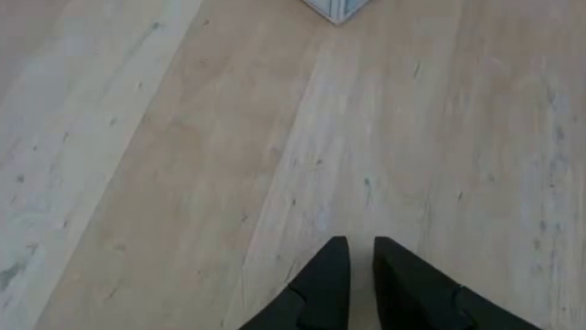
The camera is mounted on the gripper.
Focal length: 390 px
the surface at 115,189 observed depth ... 11.9 centimetres
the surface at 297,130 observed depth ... 12.5 centimetres
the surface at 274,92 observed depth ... 13.1 centimetres
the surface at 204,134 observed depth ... 12.6 centimetres
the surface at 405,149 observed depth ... 12.1 centimetres
